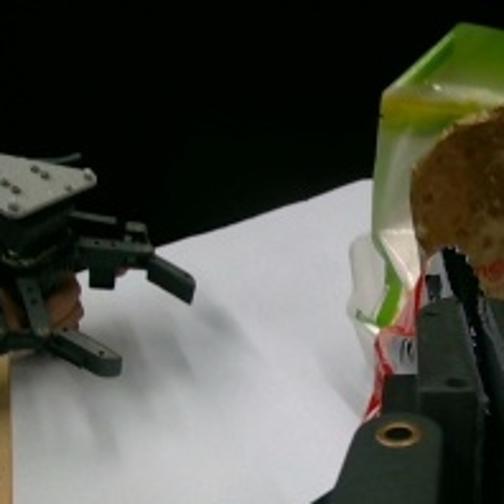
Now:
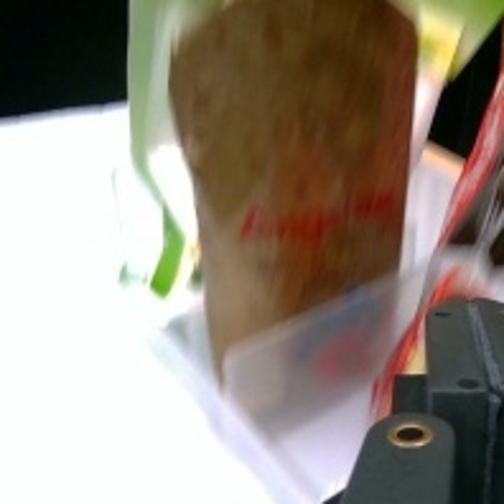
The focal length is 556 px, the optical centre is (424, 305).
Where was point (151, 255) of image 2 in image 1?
[375, 299]
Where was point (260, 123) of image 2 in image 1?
[462, 207]
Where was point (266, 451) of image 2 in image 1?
hidden
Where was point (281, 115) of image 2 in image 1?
[475, 200]
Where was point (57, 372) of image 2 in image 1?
[317, 386]
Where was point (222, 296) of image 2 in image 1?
hidden
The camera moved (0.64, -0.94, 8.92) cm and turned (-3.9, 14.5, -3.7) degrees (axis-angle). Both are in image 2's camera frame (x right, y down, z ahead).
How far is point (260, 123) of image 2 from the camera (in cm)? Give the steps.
In image 1: (462, 207)
Lens distortion: small
Without the rotation = (462, 207) rotated by (3.9, -14.5, 3.7) degrees = (327, 164)
Parallax in x = 327 − 260 = 67 px
Pixels from centre = 327 − 424 = -97 px
Depth = (focal length × move right − pixels from centre × move ahead) ÷ parallax = (556 × 0.64 − (-97) × 8.92) ÷ 67 = (355.84 − (-865.24)) ÷ 67 = 1221.08 ÷ 67 = 18.2 cm
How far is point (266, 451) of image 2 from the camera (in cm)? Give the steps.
In image 1: hidden, so can't triangulate
Depth ≈ 18.4 cm
